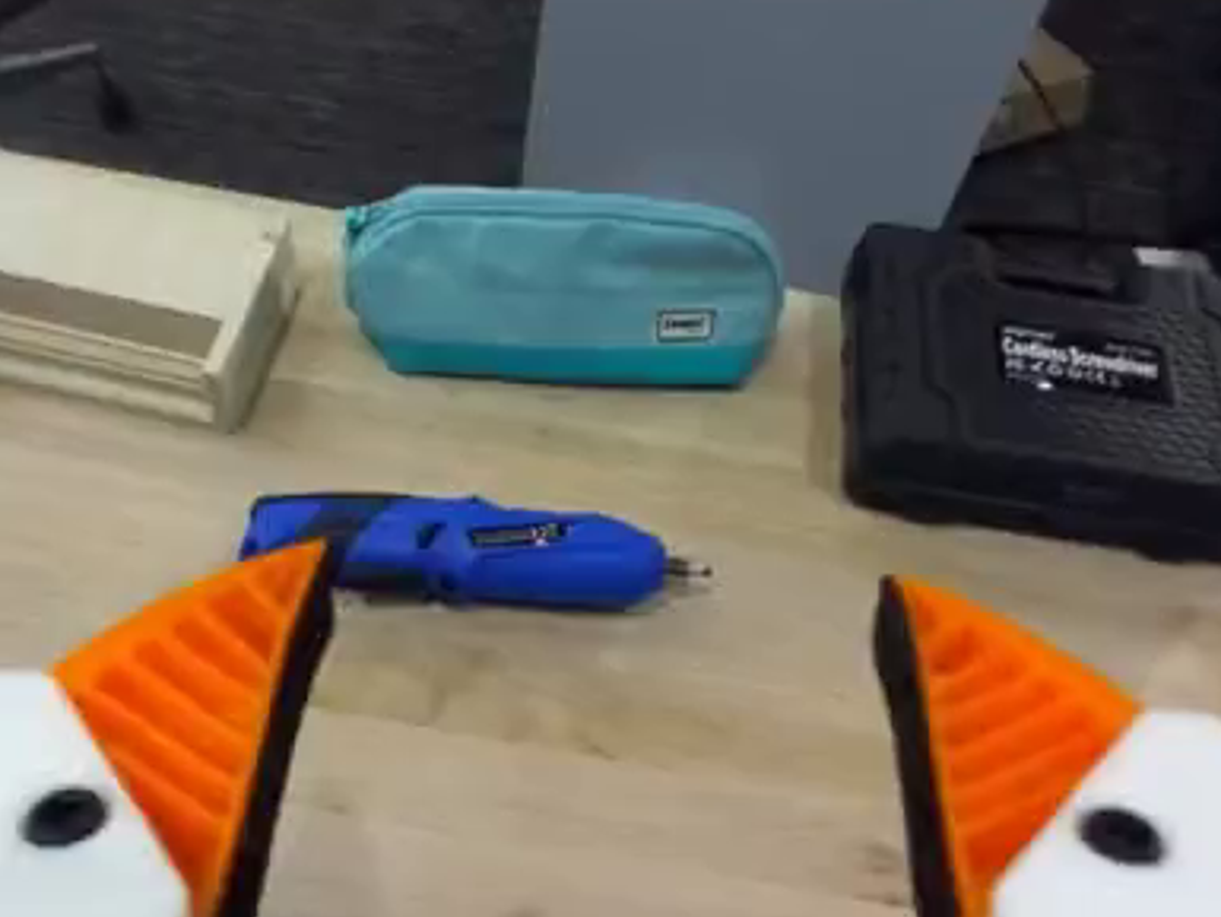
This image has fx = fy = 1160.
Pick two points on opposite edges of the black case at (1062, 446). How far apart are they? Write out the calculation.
Physical size ~ 13.7 cm
Endpoints: (1049, 534), (1086, 289)
Size in the image = sqrt((1086 - 1049)**2 + (534 - 289)**2) = 248 px
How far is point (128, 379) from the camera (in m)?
0.619
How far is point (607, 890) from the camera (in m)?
0.514
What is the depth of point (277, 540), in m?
0.548
